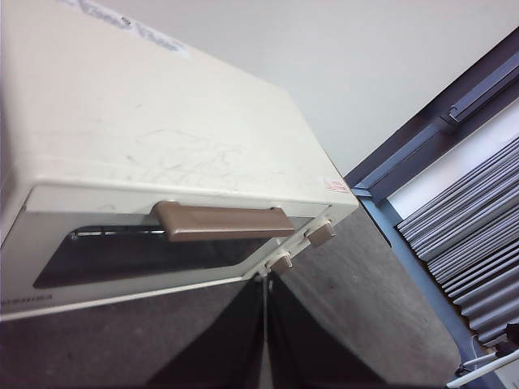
Q1. I'd like to know the width of the beige handle. Use mm. Return JSON.
A1. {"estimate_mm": 25}

Q2. Estimate how far from the lens the beige handle is. Use mm. Return JSON.
A2. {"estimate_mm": 272}

